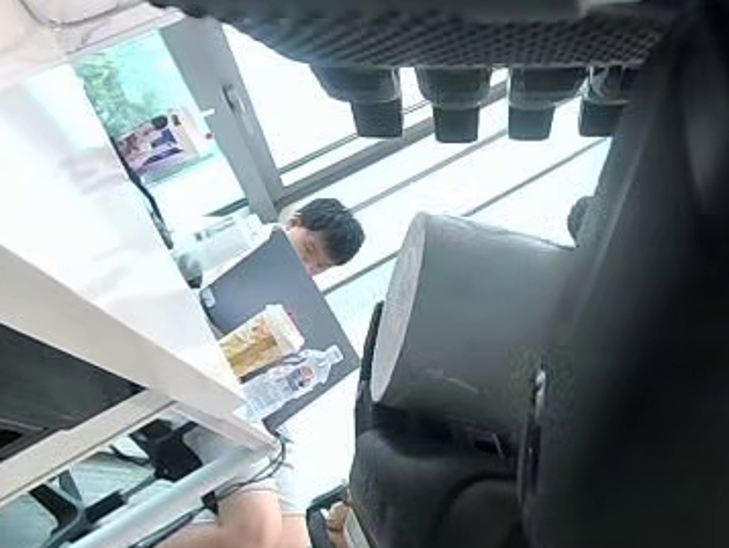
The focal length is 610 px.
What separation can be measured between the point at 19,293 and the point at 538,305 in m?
0.31

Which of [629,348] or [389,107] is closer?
[629,348]

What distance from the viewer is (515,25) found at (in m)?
0.06

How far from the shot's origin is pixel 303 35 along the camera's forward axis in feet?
0.23

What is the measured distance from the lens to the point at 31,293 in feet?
1.27

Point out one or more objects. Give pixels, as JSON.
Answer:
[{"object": "cup", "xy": [456, 326]}]

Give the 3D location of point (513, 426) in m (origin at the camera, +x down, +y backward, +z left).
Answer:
(0.052, -0.203, -0.051)

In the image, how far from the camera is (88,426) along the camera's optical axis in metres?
0.73

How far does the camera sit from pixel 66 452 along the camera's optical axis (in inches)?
30.05

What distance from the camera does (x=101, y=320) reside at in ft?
1.50

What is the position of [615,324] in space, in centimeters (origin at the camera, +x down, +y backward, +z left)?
(0.6, -6.4, -2.8)

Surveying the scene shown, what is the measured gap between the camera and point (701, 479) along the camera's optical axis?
6.7cm

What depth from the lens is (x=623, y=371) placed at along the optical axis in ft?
0.21

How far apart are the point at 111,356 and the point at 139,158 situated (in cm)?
60.7

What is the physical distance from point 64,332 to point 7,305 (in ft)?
0.20

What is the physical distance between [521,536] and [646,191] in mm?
134

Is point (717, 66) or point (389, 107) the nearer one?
point (717, 66)

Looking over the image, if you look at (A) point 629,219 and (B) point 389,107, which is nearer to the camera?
(A) point 629,219
